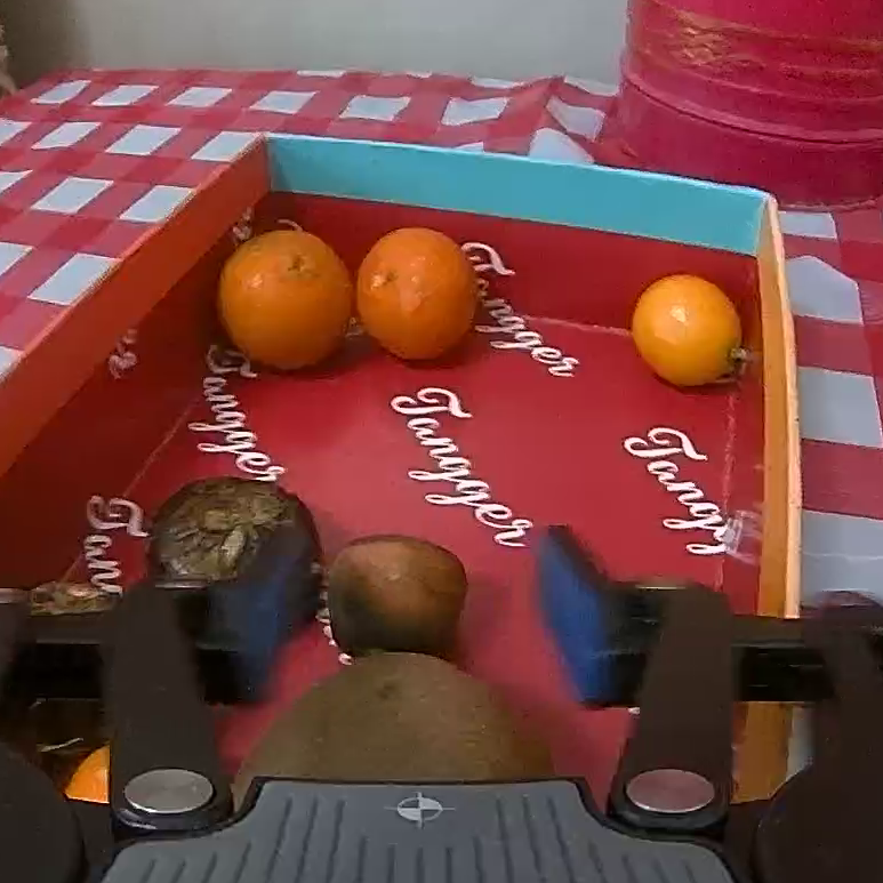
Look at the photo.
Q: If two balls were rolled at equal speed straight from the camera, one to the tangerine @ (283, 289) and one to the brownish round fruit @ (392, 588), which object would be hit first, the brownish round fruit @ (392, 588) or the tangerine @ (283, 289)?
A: the brownish round fruit
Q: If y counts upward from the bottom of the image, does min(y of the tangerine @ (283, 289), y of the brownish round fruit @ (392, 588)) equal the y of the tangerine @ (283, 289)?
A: no
